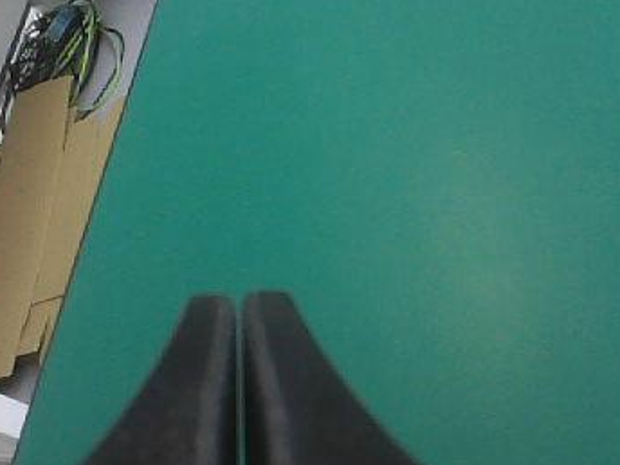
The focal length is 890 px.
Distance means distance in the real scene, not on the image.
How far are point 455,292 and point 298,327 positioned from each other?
218 millimetres

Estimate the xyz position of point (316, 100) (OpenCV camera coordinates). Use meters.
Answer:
(0.003, -0.059, 0.395)

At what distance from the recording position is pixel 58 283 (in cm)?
165.8

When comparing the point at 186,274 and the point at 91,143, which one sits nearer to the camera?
the point at 186,274

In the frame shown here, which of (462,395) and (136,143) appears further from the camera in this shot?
(136,143)

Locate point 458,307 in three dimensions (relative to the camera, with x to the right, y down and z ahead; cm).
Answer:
(5.0, 2.5, 31.4)

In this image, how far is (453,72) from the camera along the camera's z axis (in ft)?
1.184

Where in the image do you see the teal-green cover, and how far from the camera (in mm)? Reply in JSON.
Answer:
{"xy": [525, 96], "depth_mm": 337}

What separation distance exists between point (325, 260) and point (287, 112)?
82mm

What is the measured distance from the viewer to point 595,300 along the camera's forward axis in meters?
0.292

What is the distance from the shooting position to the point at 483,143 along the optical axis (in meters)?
0.338

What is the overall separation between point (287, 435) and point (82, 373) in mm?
330

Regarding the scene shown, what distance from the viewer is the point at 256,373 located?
3.79 inches

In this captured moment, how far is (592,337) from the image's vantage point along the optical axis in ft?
0.942

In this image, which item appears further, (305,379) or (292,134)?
(292,134)

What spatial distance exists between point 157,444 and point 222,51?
0.383m

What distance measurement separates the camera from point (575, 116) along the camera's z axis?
0.323 meters

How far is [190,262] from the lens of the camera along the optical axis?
0.392 metres
